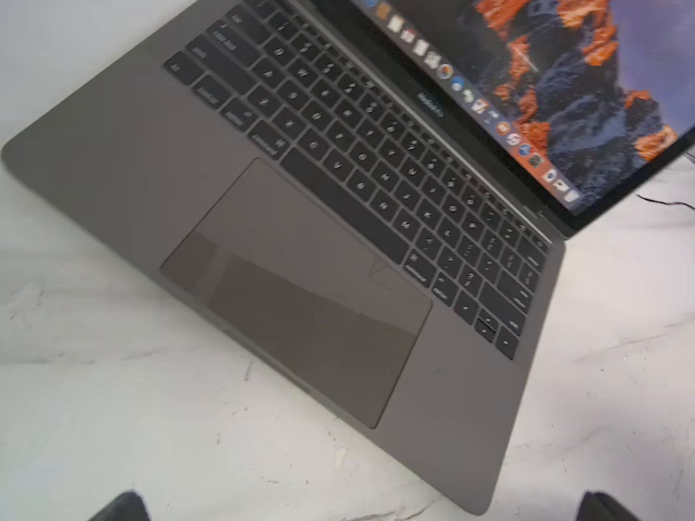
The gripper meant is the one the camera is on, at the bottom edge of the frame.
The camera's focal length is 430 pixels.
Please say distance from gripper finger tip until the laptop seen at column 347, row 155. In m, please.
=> 0.22 m
